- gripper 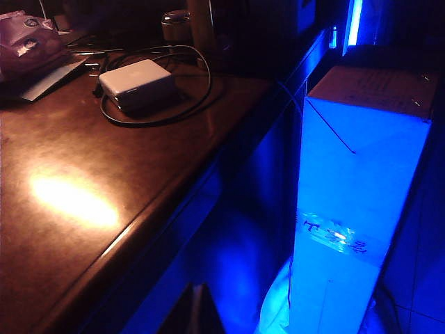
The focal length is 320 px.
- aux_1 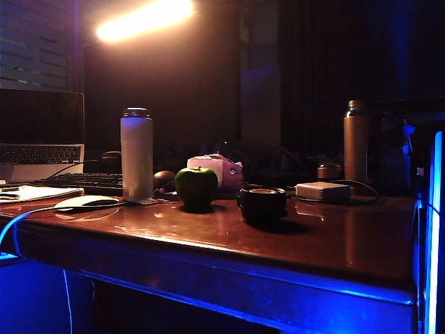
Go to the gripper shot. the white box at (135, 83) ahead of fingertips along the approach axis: 332 millimeters.
